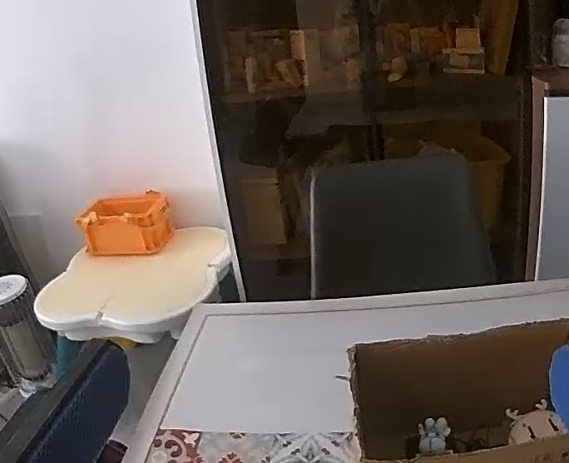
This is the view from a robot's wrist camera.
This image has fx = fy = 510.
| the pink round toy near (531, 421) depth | 1.5 feet |
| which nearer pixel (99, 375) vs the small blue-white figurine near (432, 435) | Pixel (99, 375) |
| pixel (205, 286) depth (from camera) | 4.7 feet |
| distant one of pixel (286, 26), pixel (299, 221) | Pixel (299, 221) |
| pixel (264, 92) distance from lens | 4.3 feet |
